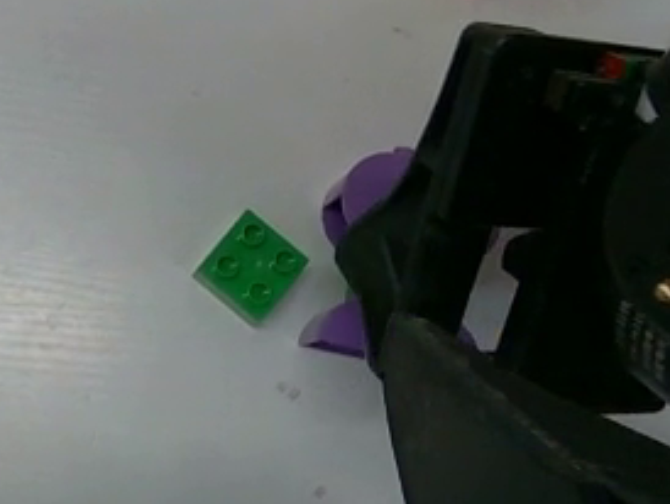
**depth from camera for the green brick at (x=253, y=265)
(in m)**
around 0.368 meters

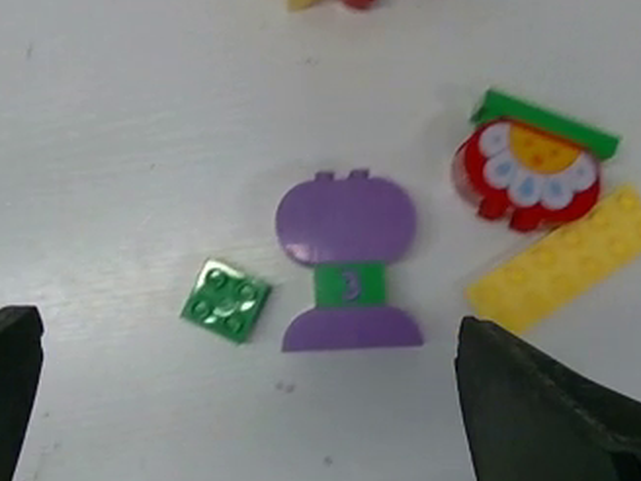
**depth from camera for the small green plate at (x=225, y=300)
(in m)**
around 0.355 meters

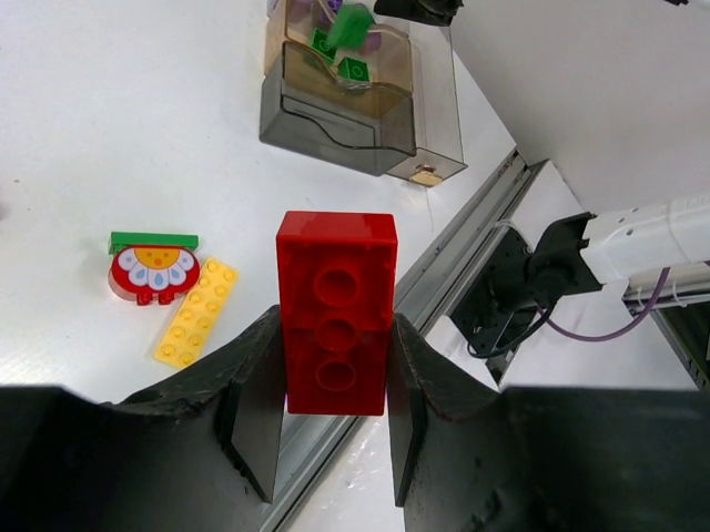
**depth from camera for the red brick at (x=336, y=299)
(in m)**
around 0.125 meters

